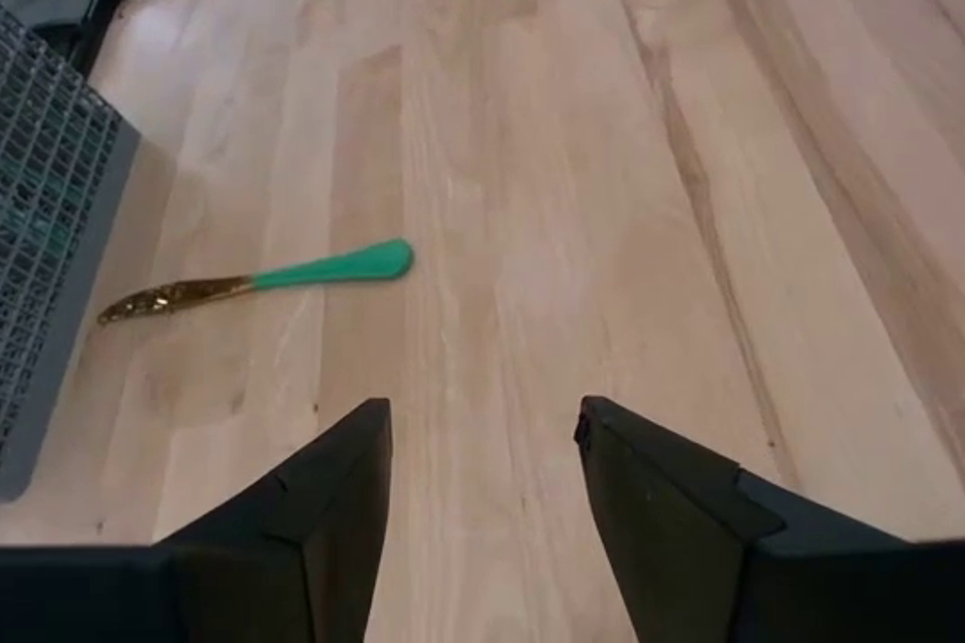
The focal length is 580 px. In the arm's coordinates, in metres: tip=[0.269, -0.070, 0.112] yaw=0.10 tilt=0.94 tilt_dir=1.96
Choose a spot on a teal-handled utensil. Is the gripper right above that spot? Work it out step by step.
Teal-handled utensil: pixel (379, 261)
Spot straight below the gripper: (587, 544)
Offset right in the picture: about -0.088 m
Offset up in the picture: about 0.145 m
Picture right, in the arm's axes = (cos(yaw), sin(yaw)) = (cos(0.10), sin(0.10)) = (0.995, 0.100)
Picture up, in the arm's axes = (-sin(yaw), cos(yaw)) = (-0.100, 0.995)
Move = offset right * picture right + offset up * picture up = -0.088 * (0.995, 0.100) + 0.145 * (-0.100, 0.995) = (-0.102, 0.135) m
Goal = tip + move = (0.269, -0.070) + (-0.102, 0.135) = (0.167, 0.065) m
Length of the move = sqrt((-0.102)^2 + 0.135^2) = 0.169 m
Lined up (within 0.02 m)? 0.169 >= 0.02, so no
